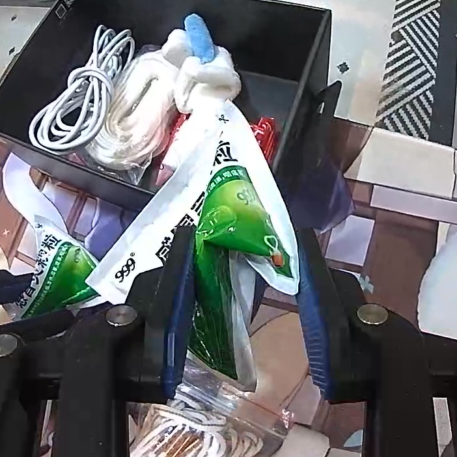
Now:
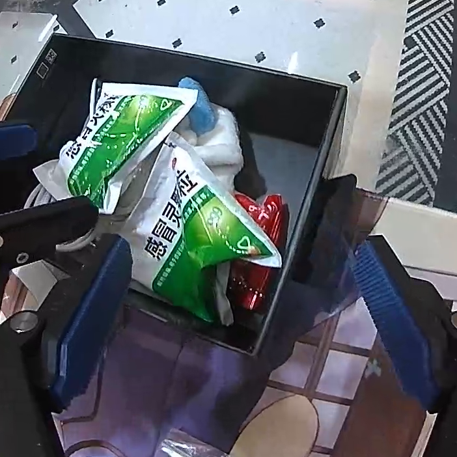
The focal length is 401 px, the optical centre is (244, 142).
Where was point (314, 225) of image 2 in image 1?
[304, 128]
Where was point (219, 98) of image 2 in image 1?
[218, 37]
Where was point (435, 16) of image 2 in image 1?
[421, 13]
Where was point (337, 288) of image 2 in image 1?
[327, 206]
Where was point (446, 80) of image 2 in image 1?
[432, 72]
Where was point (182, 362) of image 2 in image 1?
hidden
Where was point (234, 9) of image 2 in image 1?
hidden
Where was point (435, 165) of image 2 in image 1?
hidden
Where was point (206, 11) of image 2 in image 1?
hidden
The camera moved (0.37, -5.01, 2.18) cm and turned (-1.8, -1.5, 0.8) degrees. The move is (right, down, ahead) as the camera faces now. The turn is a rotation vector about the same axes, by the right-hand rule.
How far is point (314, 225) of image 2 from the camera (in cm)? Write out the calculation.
Match in image 1: (304, 128)
Lens distortion: small
Corrected for the turn = (304, 128) rotated by (1.8, 1.5, -0.8) degrees = (315, 114)
Parallax in y = 114 - 225 = -111 px
Pixels from centre = 114 - 142 = -28 px
Depth = (focal length * move down - pixels from centre * move ahead) / parallax = (401 * (-5.01) - (-28) * 2.18) / (-111) = (-2009.01 - (-61.04)) / (-111) = -1947.97 / (-111) = 17.5 cm
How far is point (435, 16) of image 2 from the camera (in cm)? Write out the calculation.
Match in image 1: (421, 13)
Lens distortion: too large to triangulate
Estimated depth ~ 77.4 cm
